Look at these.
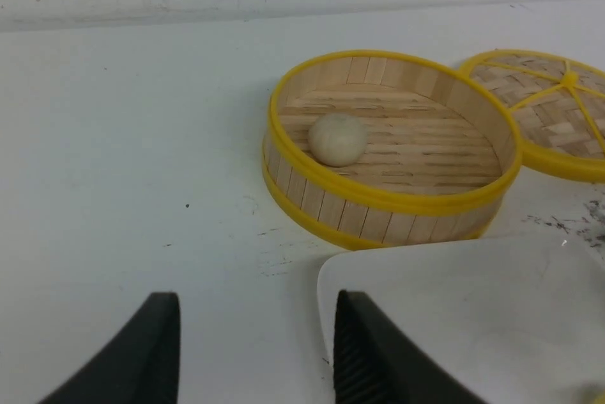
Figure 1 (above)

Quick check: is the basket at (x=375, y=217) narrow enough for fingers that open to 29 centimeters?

yes

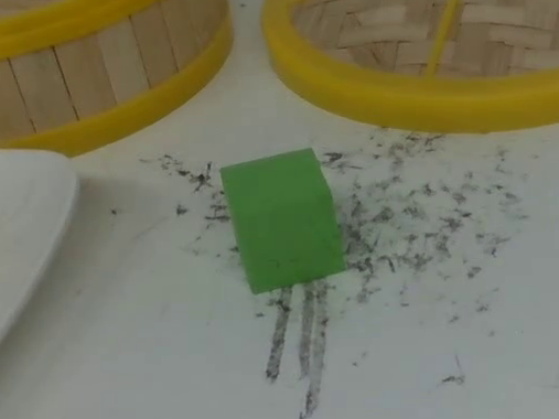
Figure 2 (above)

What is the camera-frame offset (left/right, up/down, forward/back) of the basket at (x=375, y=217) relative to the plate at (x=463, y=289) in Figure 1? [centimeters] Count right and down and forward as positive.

(-6.9, -5.6, 0.0)

